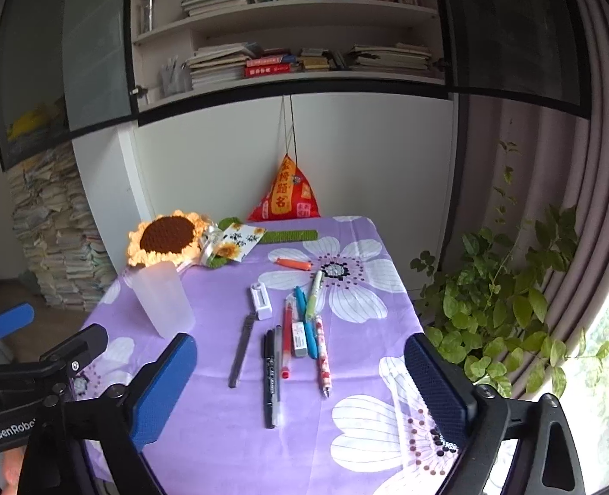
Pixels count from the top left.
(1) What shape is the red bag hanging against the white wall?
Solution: It is roughly triangular, narrowing to a point at the top.
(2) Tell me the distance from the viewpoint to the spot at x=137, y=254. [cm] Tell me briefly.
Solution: Close to 46.9 centimeters.
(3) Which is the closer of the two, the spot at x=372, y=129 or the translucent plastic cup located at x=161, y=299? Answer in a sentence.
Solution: It's the translucent plastic cup located at x=161, y=299.
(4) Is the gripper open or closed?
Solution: Open
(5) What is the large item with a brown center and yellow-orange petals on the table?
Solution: It is an artificial sunflower.
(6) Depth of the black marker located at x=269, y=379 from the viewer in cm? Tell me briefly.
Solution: 28.1 centimeters from the camera.
